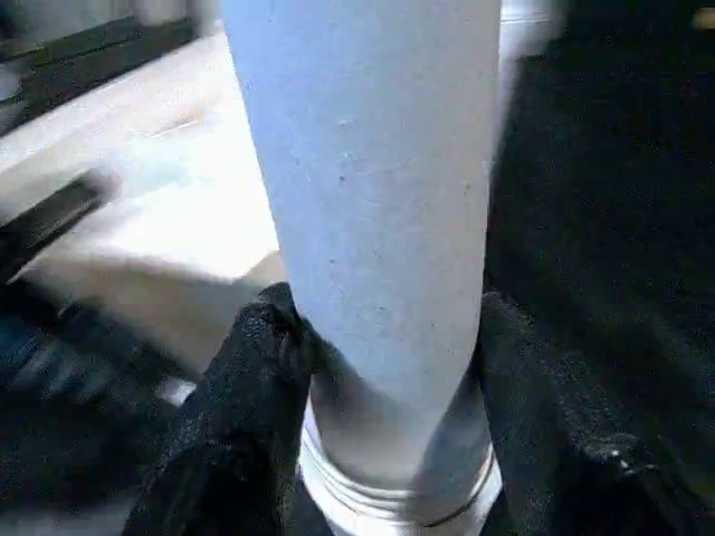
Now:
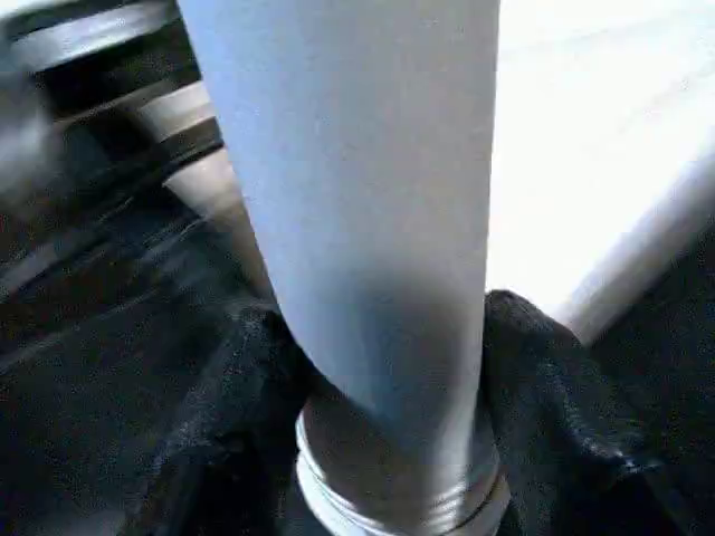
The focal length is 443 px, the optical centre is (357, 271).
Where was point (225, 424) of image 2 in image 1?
on the gripper
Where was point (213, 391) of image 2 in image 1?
on the gripper
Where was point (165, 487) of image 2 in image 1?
on the gripper
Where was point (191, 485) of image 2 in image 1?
on the gripper
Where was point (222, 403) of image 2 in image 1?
on the gripper
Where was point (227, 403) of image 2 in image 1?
on the gripper
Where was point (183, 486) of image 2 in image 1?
on the gripper
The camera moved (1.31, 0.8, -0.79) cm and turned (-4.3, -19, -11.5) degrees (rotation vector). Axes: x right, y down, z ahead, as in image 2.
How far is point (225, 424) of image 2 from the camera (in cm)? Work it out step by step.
Match in image 1: it moves with the camera, so can't triangulate
Depth ≈ 5.9 cm
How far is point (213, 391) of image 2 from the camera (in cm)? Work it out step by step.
Match in image 1: it moves with the camera, so can't triangulate
Depth ≈ 6.4 cm
